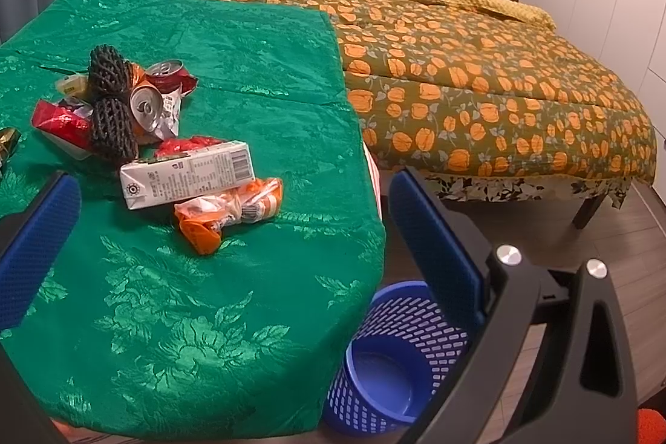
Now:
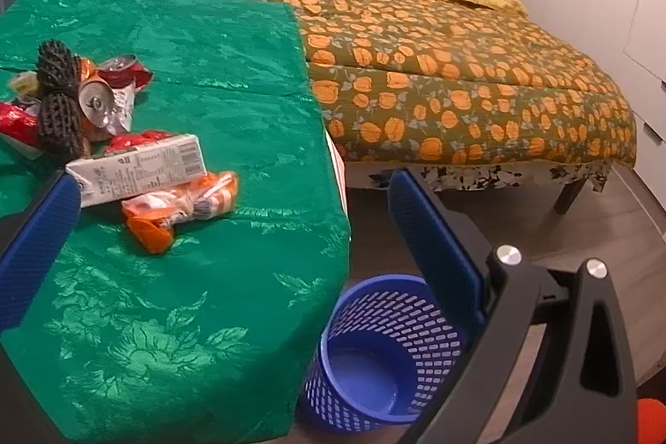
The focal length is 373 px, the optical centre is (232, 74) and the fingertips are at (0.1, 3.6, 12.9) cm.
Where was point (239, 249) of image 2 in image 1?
[282, 252]
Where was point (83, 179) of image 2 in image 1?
[137, 183]
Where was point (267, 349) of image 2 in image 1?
[306, 347]
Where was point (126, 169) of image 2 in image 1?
[179, 174]
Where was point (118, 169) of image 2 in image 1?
[171, 173]
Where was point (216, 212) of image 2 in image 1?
[262, 216]
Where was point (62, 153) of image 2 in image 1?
[115, 157]
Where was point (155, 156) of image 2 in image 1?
[208, 162]
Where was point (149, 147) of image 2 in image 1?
[201, 153]
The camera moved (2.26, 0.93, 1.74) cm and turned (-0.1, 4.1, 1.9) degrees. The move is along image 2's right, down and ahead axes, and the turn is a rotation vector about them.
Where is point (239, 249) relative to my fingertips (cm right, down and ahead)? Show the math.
Same point in image 1: (282, 252)
Lens distortion: too large to triangulate
Estimated depth ≈ 28.8 cm
Right of the camera ≈ 0.5 cm
Down from the camera ≈ 14.7 cm
Offset = (right, down, depth) − fingertips = (0.5, 14.7, 28.8) − (0.1, 3.6, 12.9) = (0.4, 11.1, 15.9) cm
Would the fingertips close on that exact spot? no
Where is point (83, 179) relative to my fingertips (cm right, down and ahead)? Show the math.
Same point in image 1: (137, 183)
Lens distortion: too large to triangulate
Estimated depth ≈ 28.4 cm
Right of the camera ≈ -12.4 cm
Down from the camera ≈ 8.8 cm
Offset = (right, down, depth) − fingertips = (-12.4, 8.8, 28.4) − (0.1, 3.6, 12.9) = (-12.5, 5.2, 15.5) cm
Would the fingertips close on that exact spot? no
